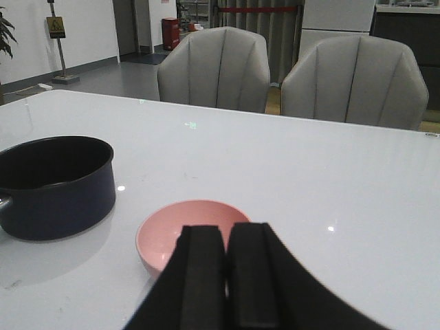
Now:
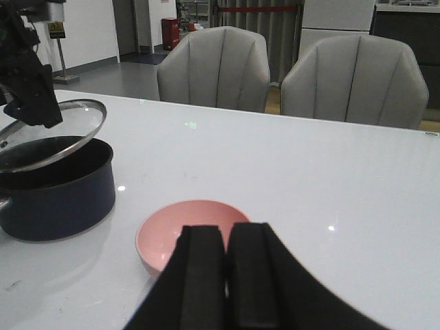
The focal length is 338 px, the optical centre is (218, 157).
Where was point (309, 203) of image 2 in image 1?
[308, 203]
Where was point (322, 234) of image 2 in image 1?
[321, 235]
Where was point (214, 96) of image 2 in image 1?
[214, 96]
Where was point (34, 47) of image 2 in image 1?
moved
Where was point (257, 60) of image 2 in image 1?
[257, 60]
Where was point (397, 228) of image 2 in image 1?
[396, 229]
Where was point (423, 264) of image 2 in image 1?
[423, 264]
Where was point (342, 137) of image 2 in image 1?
[342, 137]
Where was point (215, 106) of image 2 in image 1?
[215, 106]
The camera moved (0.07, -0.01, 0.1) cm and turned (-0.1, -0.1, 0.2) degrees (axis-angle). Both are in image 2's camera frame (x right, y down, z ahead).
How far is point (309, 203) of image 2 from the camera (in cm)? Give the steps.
Match in image 1: (308, 203)
Lens distortion: small
Without the rotation = (308, 203) rotated by (0.1, 0.1, -0.2) degrees = (309, 202)
Disparity in y = 202 − 203 = -1 px, too small to triangulate
Depth by eye ≈ 54.8 cm
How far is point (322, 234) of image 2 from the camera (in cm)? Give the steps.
Match in image 1: (321, 235)
Lens distortion: small
Without the rotation = (321, 235) rotated by (0.1, 0.1, -0.2) degrees = (322, 234)
Disparity in x = 322 − 322 = 0 px, too small to triangulate
Depth by eye ≈ 47.7 cm
